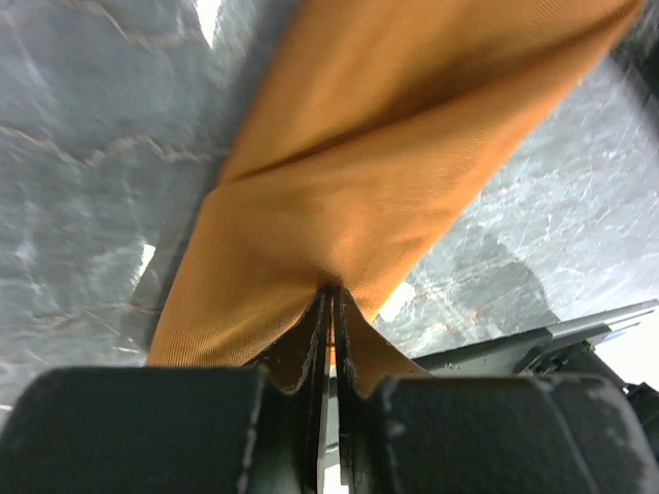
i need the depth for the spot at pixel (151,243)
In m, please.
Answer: 0.105m
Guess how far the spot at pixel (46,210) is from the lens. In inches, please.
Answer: 3.4in
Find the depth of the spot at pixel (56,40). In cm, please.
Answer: 6.8cm
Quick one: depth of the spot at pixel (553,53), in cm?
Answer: 10.1cm
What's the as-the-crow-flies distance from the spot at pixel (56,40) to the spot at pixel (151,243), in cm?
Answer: 5.0cm
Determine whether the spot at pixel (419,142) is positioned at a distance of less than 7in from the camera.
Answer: Yes
